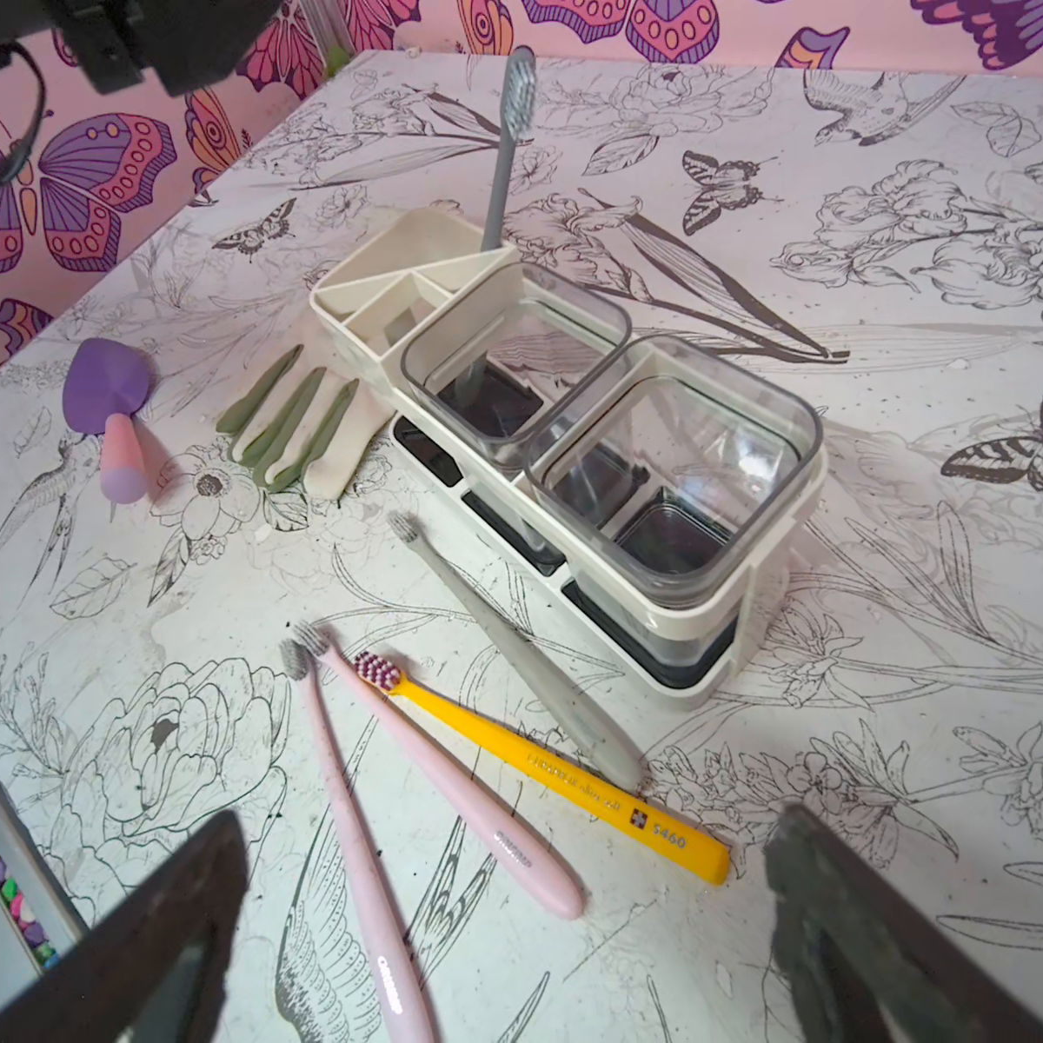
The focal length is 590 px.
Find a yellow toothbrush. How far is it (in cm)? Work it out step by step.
Position in the image: (554, 769)
Endpoints: (400, 680), (729, 870)
Size in pixels = sqrt((729 - 400)^2 + (870 - 680)^2) = 380 px
Real size: about 15.8 cm
Distance from the camera = focal length * real size / size in pixels = 590 * 15.8 / 380 = 24.5 cm
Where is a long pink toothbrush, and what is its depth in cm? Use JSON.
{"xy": [355, 866], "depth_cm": 24.8}
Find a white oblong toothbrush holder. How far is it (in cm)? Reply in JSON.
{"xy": [690, 621], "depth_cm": 17.6}
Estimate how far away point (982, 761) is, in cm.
22.0
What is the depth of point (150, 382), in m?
0.473
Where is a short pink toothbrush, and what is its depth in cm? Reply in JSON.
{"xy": [439, 776], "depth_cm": 25.8}
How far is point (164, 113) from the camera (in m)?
0.654
